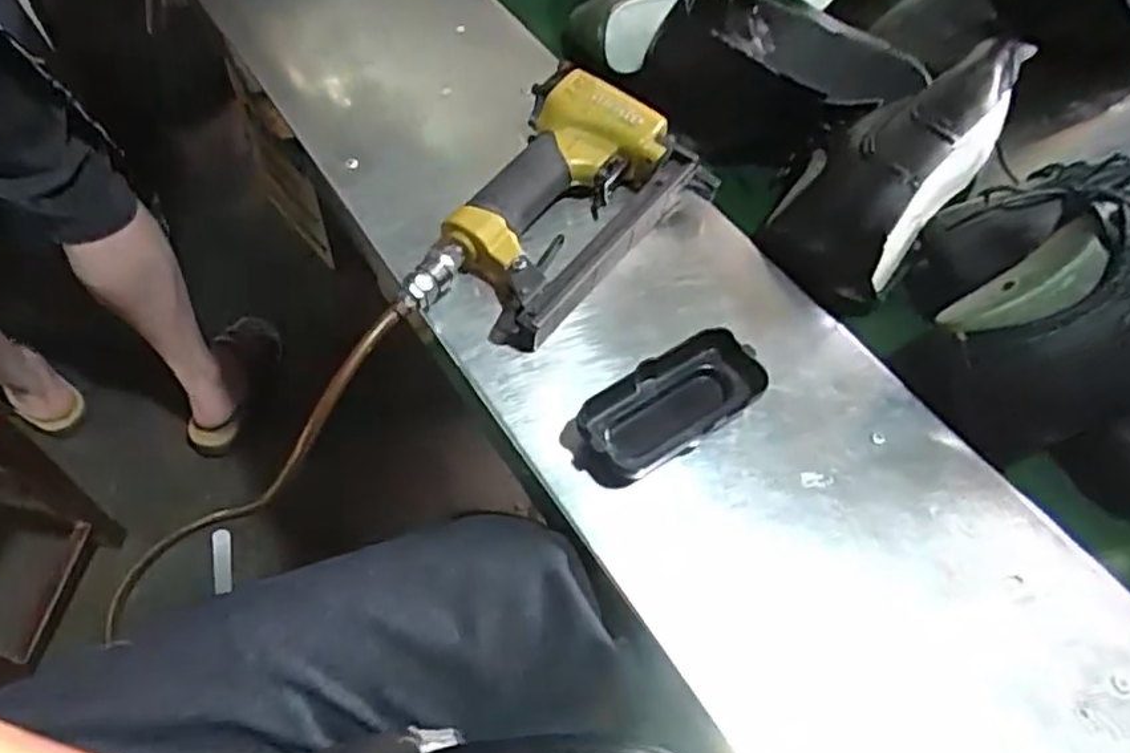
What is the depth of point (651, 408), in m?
0.45
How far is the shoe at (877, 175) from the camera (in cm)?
55.6
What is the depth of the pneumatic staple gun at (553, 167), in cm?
53.5
